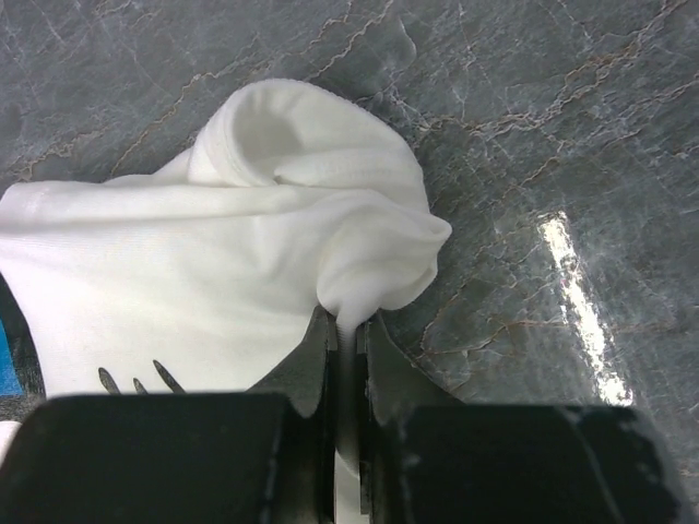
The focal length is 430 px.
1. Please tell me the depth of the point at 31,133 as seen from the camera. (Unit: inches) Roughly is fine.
7 in
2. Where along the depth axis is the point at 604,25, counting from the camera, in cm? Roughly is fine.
13 cm
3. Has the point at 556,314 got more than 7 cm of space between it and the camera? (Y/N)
Y
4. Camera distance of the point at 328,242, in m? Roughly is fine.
0.14 m
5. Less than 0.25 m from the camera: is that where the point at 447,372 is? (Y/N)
Y
